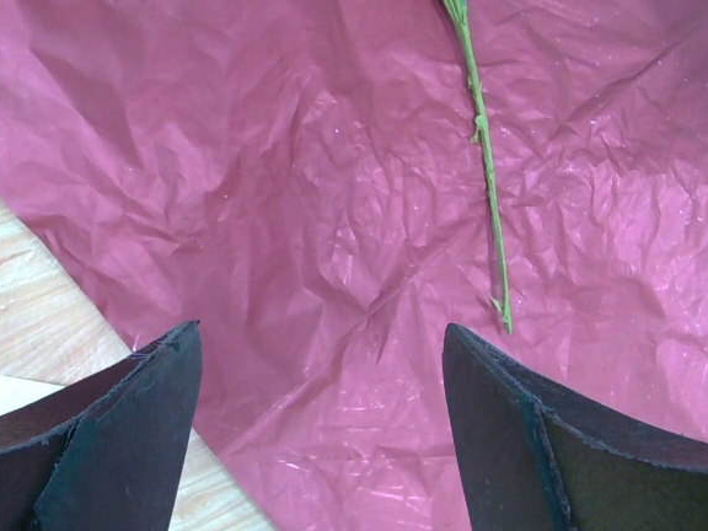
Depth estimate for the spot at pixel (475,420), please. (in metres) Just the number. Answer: 0.118
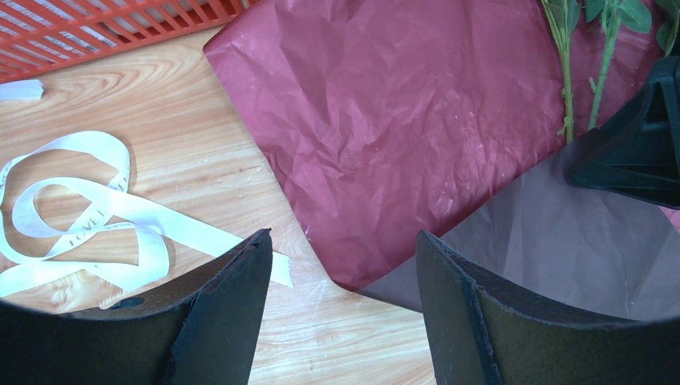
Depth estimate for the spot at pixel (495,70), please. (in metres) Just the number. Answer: 0.332
